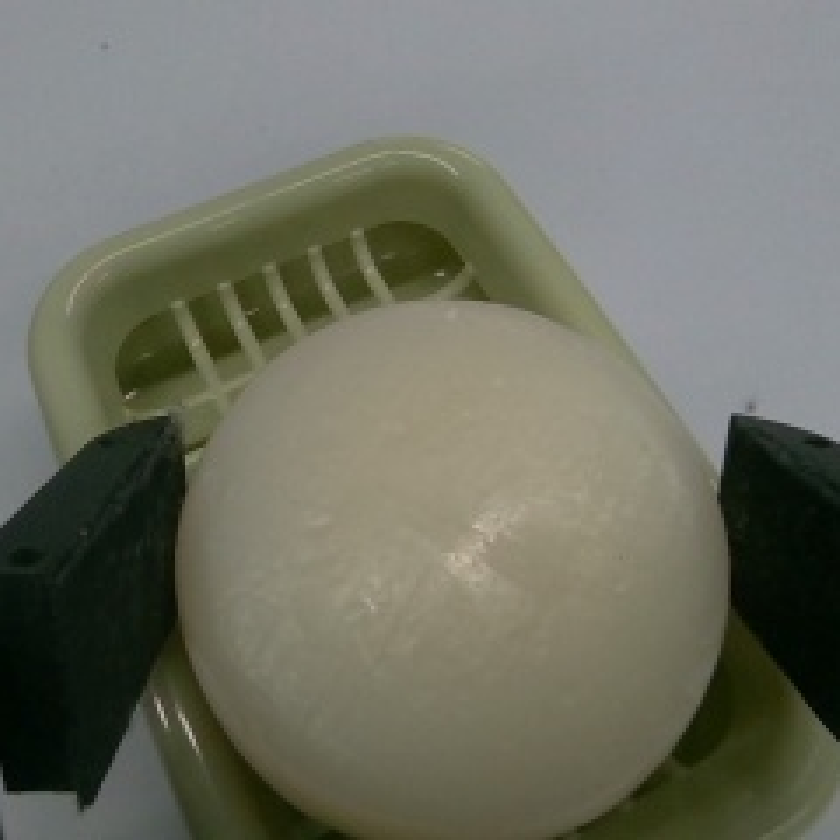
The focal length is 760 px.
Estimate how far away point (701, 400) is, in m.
0.149
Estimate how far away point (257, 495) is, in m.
0.078
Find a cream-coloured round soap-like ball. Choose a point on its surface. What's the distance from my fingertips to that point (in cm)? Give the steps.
Where the fingertips would meet: at (436, 470), depth ≈ 11.4 cm
Cream-coloured round soap-like ball: at (449, 561), depth ≈ 7.2 cm
Ahead = object depth − fingertip depth = 7.2 − 11.4 = -4.2 cm
Right of the fingertips ≈ -0.2 cm
Down from the fingertips ≈ 0.6 cm
Straight-line distance = √(ahead² + right² + down²) = √((-4.2)² + (-0.2)² + 0.6²) = 4.2 cm
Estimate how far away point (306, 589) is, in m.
0.073
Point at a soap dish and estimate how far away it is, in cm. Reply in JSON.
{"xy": [390, 225], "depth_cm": 14.0}
